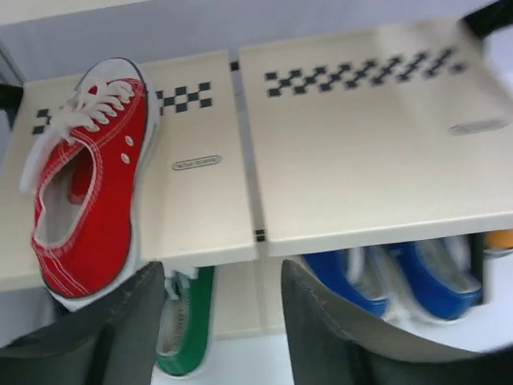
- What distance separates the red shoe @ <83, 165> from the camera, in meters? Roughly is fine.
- Approx. 0.27 m.
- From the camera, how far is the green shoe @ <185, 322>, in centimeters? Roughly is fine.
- Approx. 40 cm.
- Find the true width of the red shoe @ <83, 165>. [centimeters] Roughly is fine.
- Approx. 9 cm.
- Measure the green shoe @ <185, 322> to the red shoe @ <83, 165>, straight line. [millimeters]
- Approx. 204 mm.
